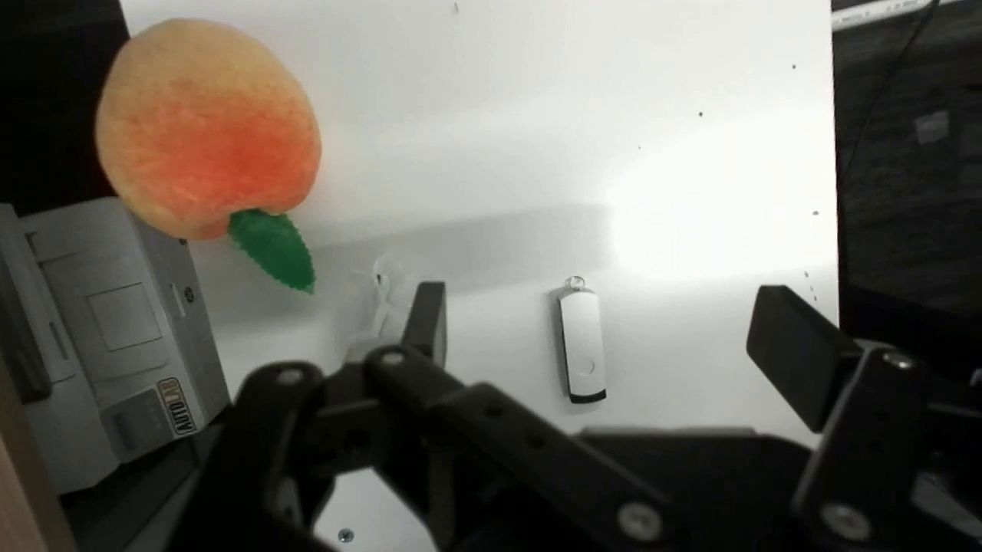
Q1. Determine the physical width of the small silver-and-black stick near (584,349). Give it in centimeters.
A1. roughly 2.0 cm

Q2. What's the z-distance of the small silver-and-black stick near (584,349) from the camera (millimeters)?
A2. I'd estimate 266 mm.

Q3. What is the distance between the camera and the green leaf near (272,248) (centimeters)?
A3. Approximately 22.3 cm.

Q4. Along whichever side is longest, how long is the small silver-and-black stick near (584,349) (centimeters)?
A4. It's 6.1 cm long.

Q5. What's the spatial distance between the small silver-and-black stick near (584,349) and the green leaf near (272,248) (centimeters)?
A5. It's about 14.5 cm.

